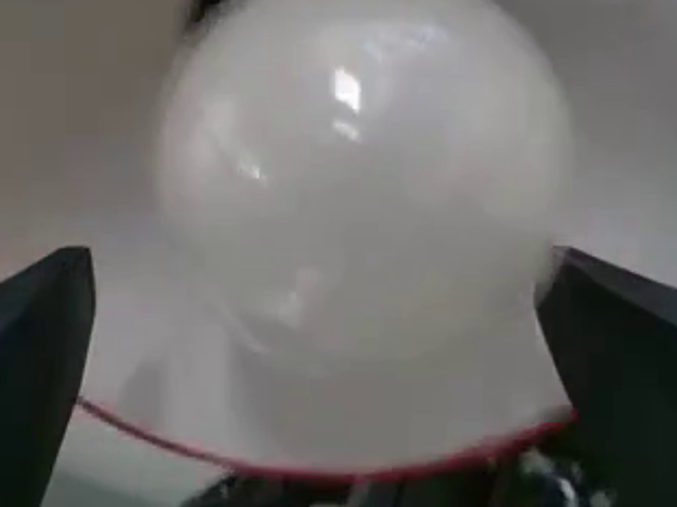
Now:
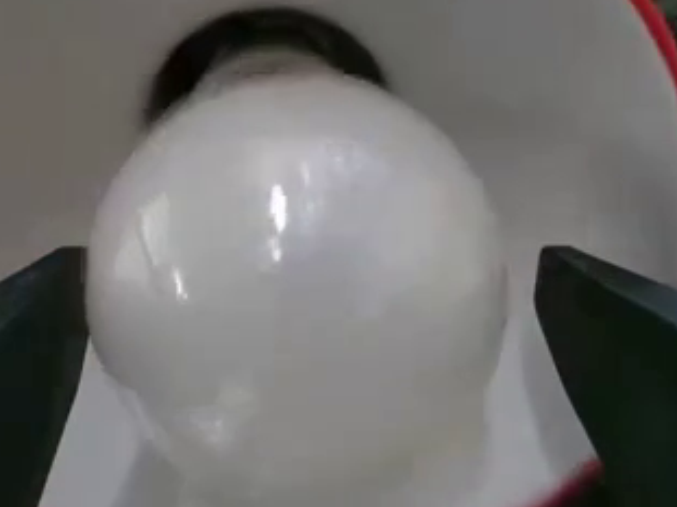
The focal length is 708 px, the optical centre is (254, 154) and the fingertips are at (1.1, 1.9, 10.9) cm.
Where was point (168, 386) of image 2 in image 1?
[237, 269]
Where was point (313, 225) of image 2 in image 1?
[386, 102]
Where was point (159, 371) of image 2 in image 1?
[230, 255]
